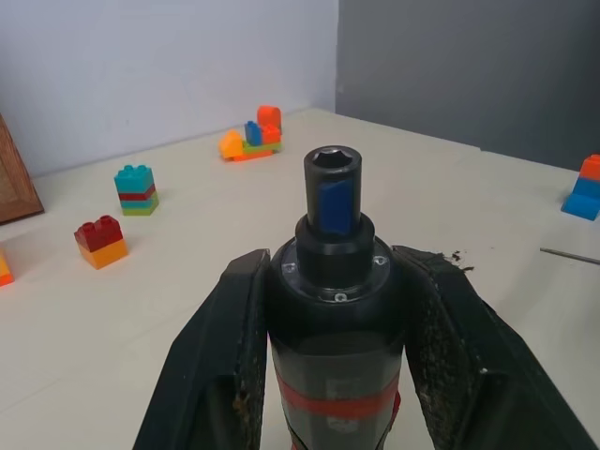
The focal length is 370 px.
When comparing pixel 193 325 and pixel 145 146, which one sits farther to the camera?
pixel 145 146

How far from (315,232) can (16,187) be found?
48.2 centimetres

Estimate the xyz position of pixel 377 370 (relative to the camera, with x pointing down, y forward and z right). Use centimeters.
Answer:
(3.2, 8.3, 1.7)

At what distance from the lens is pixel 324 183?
0.237ft

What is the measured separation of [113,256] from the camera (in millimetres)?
355

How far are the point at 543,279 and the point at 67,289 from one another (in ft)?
1.351

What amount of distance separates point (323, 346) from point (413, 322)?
0.021 meters

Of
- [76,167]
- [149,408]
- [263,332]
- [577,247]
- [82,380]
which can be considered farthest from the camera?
[76,167]

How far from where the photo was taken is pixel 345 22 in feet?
2.662

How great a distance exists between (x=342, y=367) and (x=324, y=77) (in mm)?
873

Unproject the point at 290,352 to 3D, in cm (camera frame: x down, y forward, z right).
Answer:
(2.8, 8.3, -0.2)

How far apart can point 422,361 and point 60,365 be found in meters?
0.264

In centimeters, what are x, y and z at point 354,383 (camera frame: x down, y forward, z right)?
(3.5, 8.3, 1.2)

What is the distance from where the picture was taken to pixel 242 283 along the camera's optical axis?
0.078 meters

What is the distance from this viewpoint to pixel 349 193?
73mm

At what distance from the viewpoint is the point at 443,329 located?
6.6cm

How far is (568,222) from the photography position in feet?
1.290

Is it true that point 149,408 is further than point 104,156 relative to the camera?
No

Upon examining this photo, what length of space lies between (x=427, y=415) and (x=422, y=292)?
27 millimetres

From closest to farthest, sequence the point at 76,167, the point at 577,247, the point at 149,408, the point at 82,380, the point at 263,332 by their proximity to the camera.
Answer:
the point at 149,408, the point at 263,332, the point at 82,380, the point at 577,247, the point at 76,167

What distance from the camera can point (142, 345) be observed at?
0.263 metres

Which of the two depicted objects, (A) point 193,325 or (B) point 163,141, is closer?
(A) point 193,325

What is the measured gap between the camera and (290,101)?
0.824m
